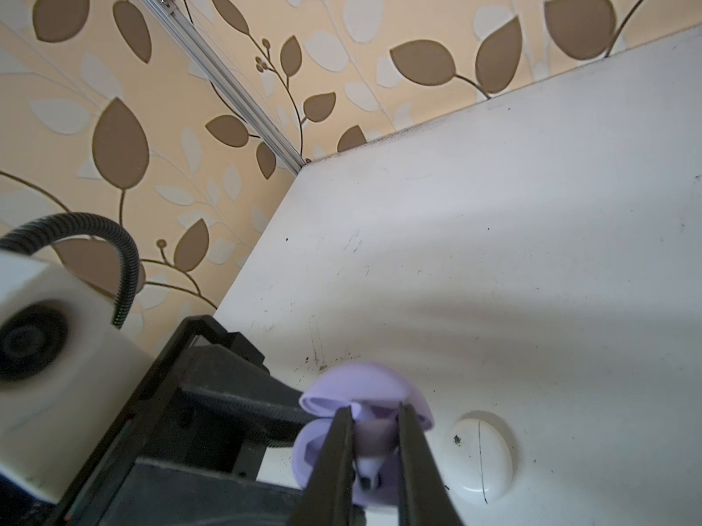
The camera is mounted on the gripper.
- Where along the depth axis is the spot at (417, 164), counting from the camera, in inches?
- 19.0 inches
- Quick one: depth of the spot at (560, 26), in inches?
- 14.9 inches
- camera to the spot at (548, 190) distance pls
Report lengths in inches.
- 12.1 inches
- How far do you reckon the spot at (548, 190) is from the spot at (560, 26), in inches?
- 10.0 inches
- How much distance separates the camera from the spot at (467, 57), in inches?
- 18.0 inches
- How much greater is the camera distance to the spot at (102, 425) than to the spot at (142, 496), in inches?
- 0.9 inches
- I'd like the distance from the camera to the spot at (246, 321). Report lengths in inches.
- 20.7 inches
